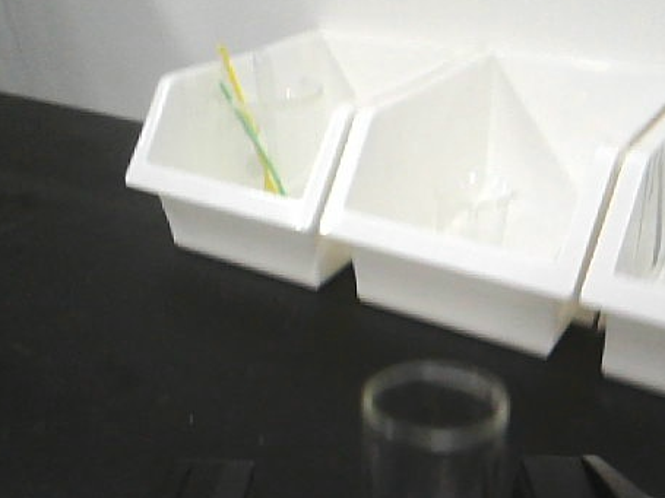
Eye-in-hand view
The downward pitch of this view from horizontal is 26°.
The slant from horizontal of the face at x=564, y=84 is 84°.
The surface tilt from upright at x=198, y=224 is 10°.
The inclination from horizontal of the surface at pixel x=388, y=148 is 83°.
